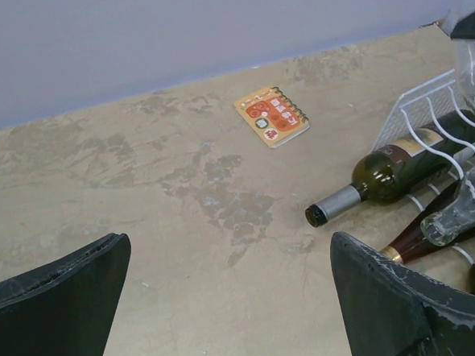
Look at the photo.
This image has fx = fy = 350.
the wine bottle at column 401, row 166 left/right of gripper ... right
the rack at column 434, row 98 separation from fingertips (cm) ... 41.6
